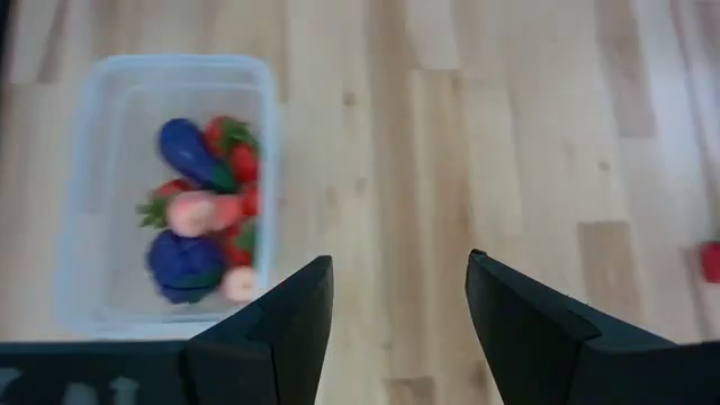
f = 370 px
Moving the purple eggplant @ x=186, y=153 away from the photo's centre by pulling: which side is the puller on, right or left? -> left
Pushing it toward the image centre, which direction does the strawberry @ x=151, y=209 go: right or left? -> right
